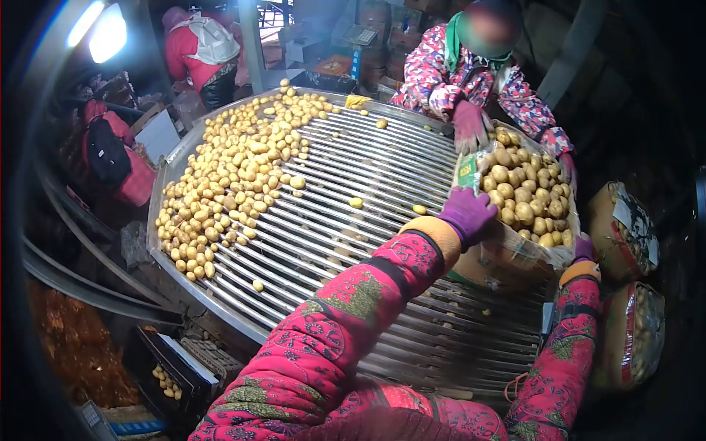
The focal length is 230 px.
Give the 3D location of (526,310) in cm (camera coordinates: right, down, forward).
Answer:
(52.2, 28.0, 55.1)

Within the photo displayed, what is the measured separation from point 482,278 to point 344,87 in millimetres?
1337

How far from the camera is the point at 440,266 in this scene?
0.313 meters

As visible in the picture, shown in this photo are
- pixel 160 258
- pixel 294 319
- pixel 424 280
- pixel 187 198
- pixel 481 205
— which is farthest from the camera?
pixel 187 198

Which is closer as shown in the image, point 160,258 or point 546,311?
point 546,311

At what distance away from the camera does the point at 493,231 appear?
39.1 centimetres

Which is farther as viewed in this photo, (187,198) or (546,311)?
(187,198)

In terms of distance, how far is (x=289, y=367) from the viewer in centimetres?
17.3

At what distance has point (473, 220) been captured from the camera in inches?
13.87

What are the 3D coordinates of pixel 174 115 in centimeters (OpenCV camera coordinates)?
(-165.3, -94.3, 127.4)

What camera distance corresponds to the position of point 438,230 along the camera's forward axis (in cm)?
31.9

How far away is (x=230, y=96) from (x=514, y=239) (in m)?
2.043

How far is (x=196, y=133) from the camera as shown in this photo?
82.8cm

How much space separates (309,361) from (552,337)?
1.285ft

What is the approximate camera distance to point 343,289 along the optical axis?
257mm

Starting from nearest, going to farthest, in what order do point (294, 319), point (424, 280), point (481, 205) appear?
point (294, 319) < point (424, 280) < point (481, 205)

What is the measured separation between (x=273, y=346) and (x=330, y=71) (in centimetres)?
182.9

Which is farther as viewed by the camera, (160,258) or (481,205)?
(160,258)

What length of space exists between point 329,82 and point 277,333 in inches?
59.13

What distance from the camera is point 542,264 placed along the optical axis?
1.220 ft

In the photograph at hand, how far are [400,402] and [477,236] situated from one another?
29.5 cm

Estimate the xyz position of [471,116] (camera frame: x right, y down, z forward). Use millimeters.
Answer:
(280, -281, 496)

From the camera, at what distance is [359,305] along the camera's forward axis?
0.245 m
